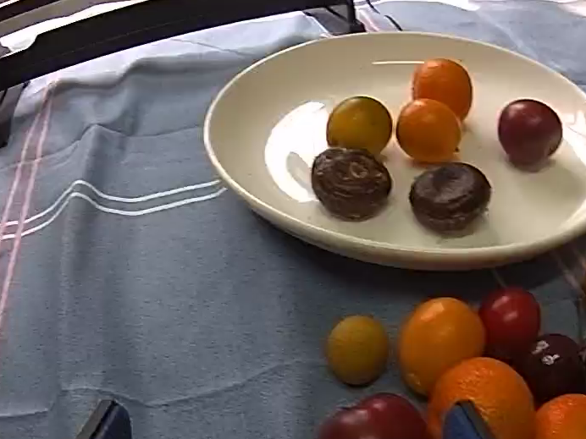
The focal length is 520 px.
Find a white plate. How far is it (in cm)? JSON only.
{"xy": [266, 123], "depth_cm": 33.4}
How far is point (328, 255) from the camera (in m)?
0.26
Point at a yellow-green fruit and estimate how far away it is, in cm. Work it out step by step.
Pixel: (356, 345)
Edges: (357, 315), (357, 385)
Apparent span = 385 − 315 = 70 px
True span ≈ 2.8 cm
Distance from the camera = focal length × true span / apparent span = 520 × 2.8 / 70 = 20.8 cm
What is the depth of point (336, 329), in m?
0.21
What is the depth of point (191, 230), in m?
0.28
